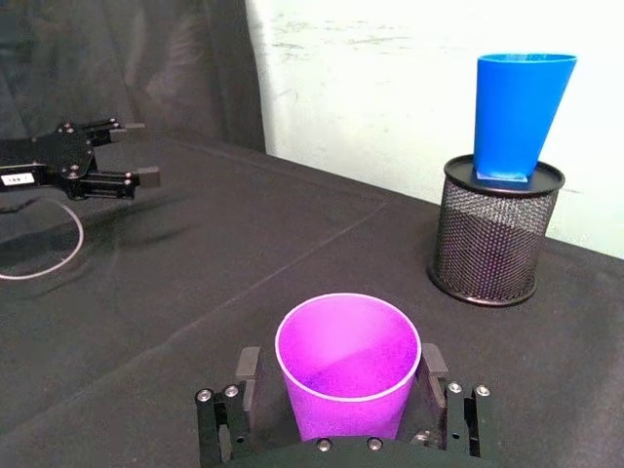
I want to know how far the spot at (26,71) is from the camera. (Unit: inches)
25.5 inches
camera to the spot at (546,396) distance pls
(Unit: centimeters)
23.0 centimeters
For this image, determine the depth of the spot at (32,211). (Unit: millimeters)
499 millimeters
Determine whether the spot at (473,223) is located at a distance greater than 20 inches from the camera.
no
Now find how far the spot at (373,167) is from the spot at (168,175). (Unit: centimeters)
45.7 centimeters
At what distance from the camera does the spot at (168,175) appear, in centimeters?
59.9 centimeters
